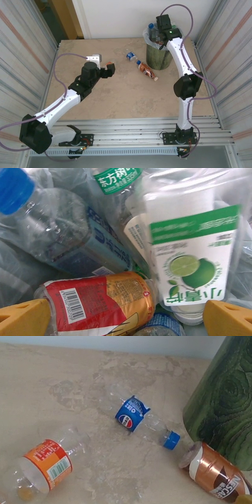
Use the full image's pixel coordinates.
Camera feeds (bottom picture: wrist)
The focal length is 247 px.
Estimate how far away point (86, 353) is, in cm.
57.2
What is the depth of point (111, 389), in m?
0.47
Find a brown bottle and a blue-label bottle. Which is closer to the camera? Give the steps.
Brown bottle: at (216, 473), depth ≈ 36.2 cm
Blue-label bottle: at (137, 417), depth ≈ 41.1 cm
Compare the depths: 36.2 < 41.1
Answer: brown bottle
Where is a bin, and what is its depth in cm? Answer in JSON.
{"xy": [247, 407], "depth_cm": 36.2}
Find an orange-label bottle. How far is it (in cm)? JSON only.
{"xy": [42, 468], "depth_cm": 29.3}
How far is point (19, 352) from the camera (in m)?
0.51
